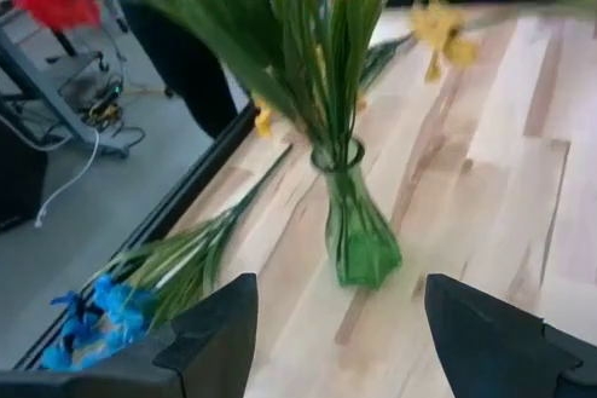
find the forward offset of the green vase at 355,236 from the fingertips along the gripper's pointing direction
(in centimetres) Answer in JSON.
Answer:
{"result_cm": 18.7}
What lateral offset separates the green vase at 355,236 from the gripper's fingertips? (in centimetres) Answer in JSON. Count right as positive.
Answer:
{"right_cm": 2.6}
